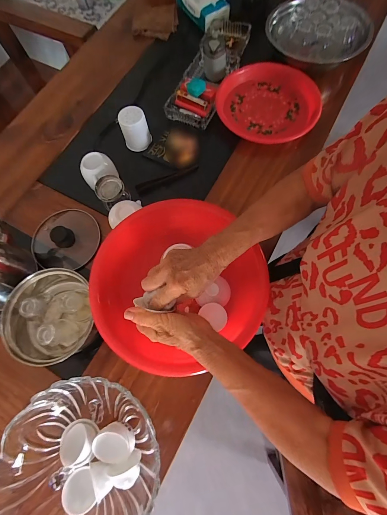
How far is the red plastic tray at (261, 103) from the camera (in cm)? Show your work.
Edges: (214, 103), (322, 103)
Actual size ≈ 27.2 cm
Size in the image = 322 − 214 = 108 px
Focal length ≈ 260 px
Depth = focal length × actual size ÷ size in the image = 260 × 27.2 ÷ 108 = 65.5 cm
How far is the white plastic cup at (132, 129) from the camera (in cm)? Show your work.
Edges: (127, 106), (142, 151)
Actual size ≈ 11.9 cm
Size in the image = √((142 − 127)² + (151 − 106)²) = 47 px
Depth = focal length × actual size ÷ size in the image = 260 × 11.9 ÷ 47 = 65.8 cm
